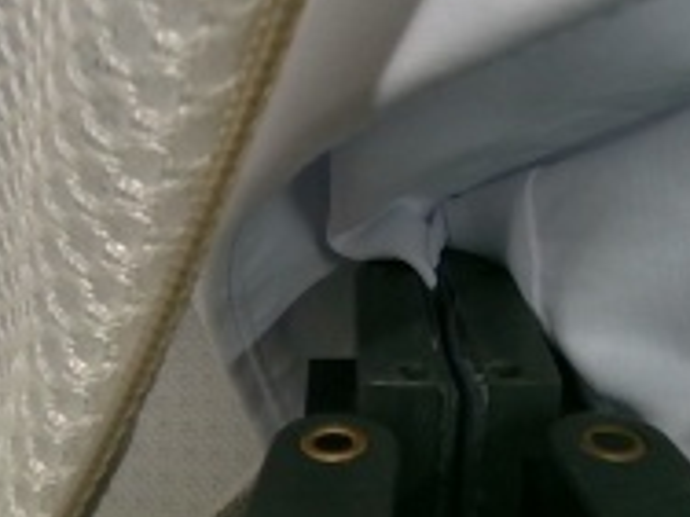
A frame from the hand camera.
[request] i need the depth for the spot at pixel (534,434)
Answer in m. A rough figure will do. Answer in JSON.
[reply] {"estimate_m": 0.08}
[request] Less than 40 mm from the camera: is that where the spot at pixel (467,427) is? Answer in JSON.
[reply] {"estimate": false}
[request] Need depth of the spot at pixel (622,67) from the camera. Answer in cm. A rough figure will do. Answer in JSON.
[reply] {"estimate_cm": 9}
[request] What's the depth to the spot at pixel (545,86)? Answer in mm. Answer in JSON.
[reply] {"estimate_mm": 93}
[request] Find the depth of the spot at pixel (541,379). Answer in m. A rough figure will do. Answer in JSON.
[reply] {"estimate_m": 0.08}
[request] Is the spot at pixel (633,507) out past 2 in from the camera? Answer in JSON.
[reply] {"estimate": true}
